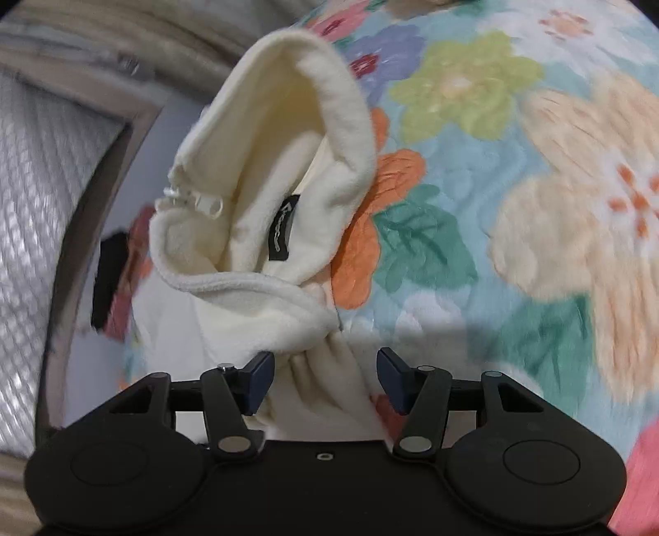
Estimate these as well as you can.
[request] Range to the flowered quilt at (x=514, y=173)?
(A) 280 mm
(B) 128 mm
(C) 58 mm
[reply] B
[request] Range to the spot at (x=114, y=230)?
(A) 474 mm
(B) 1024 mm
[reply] B
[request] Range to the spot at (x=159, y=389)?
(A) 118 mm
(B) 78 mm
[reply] B
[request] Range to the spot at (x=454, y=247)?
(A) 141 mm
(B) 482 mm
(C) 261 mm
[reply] A
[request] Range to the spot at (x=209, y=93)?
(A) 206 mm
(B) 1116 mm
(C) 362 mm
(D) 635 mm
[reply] B
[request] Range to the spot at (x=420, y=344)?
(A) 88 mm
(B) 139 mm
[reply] B
